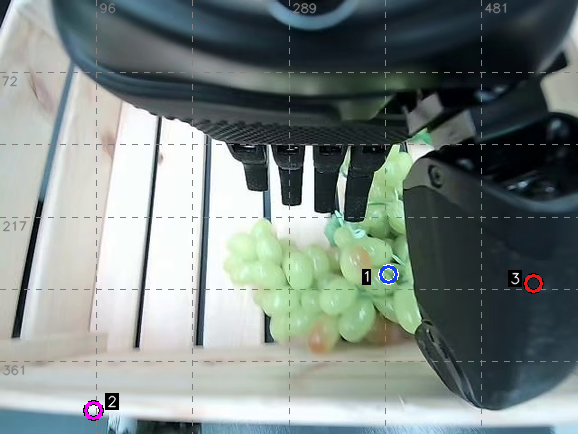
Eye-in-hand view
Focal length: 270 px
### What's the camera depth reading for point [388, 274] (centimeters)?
18.8

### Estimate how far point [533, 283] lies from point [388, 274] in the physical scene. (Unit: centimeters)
14.2

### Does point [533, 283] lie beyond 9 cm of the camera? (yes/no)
No

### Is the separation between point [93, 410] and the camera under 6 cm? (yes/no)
No

